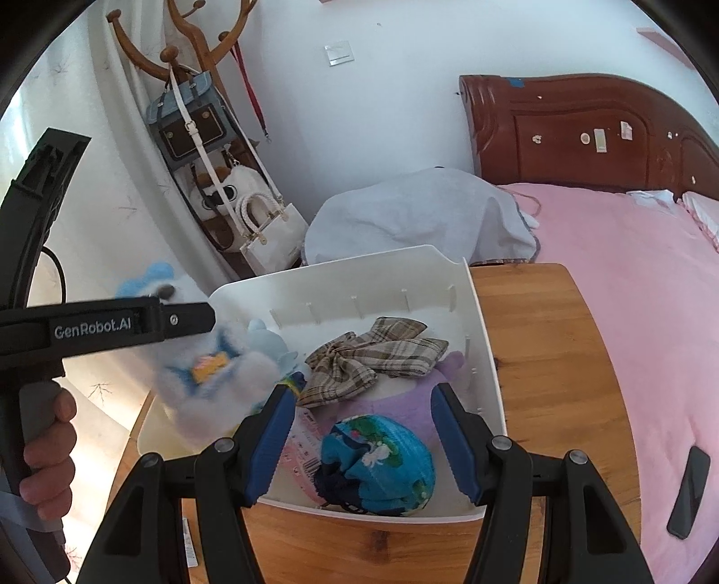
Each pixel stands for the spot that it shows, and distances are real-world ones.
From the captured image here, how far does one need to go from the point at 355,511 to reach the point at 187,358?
13.9cm

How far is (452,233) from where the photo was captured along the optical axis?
56.3cm

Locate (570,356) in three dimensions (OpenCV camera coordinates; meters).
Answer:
(0.214, 0.040, 0.228)

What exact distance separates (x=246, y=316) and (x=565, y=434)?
402 millimetres

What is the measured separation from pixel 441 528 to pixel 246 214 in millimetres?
699

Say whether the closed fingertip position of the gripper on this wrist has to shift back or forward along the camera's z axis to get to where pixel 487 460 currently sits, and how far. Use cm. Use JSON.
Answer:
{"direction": "back", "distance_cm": 6.1}

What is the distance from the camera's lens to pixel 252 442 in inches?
3.00

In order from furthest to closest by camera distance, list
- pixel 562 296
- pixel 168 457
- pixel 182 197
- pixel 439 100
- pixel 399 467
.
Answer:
pixel 439 100 → pixel 182 197 → pixel 562 296 → pixel 168 457 → pixel 399 467

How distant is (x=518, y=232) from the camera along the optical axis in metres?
0.52

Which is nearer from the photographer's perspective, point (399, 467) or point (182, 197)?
point (399, 467)

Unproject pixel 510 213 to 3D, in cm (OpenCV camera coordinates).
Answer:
(32.9, -23.3, 53.1)

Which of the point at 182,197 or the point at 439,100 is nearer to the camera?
the point at 182,197

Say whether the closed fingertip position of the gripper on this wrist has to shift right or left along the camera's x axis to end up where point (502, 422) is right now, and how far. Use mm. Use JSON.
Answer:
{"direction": "right", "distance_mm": 75}

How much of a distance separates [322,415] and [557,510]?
190mm

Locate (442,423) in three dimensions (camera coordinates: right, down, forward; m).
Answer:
(0.030, 0.041, 0.099)

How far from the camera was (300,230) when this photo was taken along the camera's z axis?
73.4 centimetres

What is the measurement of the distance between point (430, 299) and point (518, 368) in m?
0.13

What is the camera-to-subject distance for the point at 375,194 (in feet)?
2.25

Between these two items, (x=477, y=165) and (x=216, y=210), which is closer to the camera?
(x=216, y=210)

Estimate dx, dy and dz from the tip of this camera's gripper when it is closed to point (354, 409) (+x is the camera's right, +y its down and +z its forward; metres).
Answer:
(-0.008, 0.030, 0.063)

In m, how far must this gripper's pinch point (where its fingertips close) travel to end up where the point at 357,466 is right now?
0.05

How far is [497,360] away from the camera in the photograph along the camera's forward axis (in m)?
0.26

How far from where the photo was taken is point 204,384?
141mm

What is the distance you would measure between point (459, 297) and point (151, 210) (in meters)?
0.61

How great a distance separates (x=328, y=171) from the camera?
89.8 centimetres

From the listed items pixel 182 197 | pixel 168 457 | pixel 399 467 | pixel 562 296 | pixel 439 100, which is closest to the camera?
pixel 399 467

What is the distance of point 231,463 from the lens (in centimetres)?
6.7
